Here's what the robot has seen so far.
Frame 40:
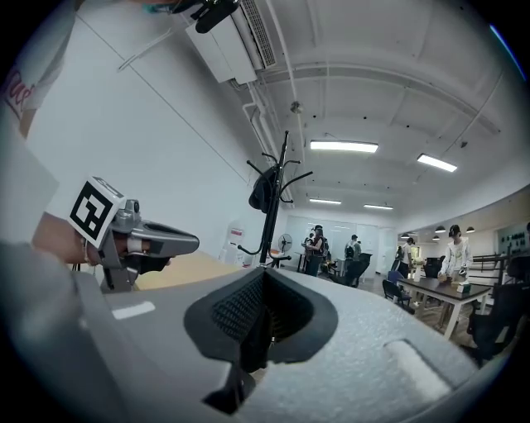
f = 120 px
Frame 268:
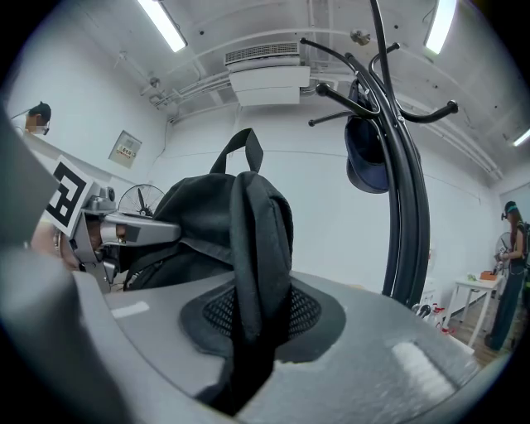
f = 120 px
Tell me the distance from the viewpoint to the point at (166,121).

2.01m

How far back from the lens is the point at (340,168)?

1.25m

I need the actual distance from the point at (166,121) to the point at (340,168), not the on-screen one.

3.41m

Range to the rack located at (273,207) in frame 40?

0.66m

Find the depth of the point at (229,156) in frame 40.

1.96m

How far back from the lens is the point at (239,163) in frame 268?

1.54m

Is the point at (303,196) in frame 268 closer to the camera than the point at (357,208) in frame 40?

Yes

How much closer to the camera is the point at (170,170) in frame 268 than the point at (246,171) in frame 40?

0.62m

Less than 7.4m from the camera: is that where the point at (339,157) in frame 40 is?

Yes

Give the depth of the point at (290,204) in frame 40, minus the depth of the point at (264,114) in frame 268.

3.82m

